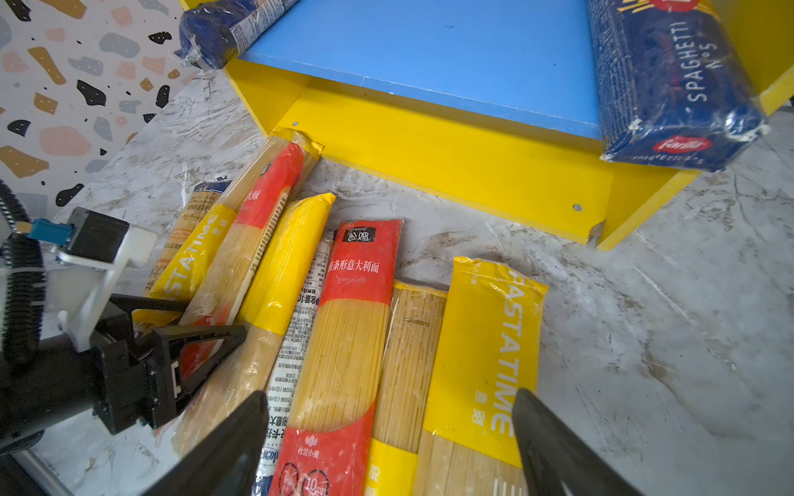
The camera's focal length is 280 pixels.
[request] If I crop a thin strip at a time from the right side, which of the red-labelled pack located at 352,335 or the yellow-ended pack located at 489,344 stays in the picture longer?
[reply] The red-labelled pack.
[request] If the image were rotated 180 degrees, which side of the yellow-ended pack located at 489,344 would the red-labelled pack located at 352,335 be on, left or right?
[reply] Right.
